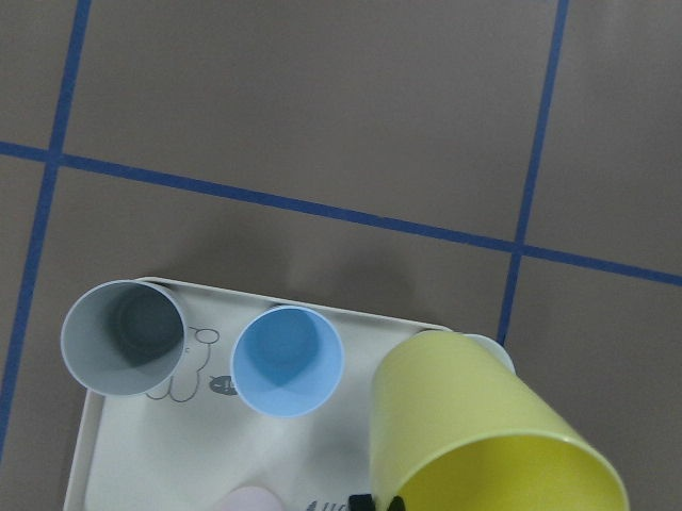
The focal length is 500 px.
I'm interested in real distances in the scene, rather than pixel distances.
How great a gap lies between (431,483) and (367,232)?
0.259 m

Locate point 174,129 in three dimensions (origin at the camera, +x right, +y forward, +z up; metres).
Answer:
(-0.135, 0.400, 0.104)

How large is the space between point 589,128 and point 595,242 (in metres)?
0.107

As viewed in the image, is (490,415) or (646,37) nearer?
(490,415)

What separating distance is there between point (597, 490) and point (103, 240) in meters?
0.368

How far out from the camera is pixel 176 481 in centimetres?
40.5

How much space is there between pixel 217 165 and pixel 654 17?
435 millimetres

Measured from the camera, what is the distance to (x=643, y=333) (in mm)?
479

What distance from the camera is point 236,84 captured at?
1.337 feet

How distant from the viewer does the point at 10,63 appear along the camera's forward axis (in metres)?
0.378

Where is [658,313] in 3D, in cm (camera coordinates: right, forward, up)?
(30.8, 48.1, -5.4)

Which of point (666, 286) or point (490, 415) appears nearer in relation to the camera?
point (490, 415)

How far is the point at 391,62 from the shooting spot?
1.408 ft

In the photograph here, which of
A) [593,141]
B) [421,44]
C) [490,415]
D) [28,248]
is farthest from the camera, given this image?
[593,141]

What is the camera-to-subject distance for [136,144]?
1.298ft

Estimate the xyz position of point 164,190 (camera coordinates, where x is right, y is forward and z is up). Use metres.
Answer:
(-0.143, 0.400, 0.055)

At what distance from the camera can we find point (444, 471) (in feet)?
0.644

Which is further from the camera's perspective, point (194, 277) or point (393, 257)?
point (393, 257)

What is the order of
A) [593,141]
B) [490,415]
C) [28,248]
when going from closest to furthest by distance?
[490,415]
[28,248]
[593,141]

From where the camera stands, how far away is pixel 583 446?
0.478ft

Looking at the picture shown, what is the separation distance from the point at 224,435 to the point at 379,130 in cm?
29.0

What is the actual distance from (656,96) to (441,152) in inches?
8.90

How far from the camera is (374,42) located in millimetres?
426
